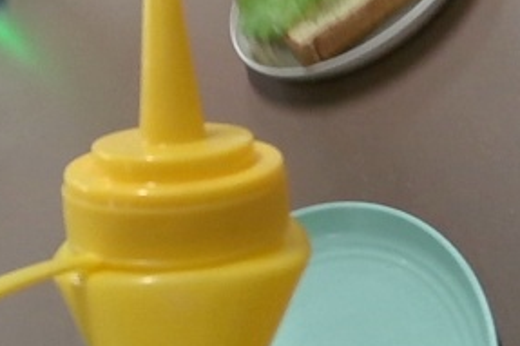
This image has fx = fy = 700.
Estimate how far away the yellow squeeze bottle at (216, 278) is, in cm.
11.0
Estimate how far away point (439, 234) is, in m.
0.356
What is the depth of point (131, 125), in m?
0.596
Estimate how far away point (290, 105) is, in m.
0.484
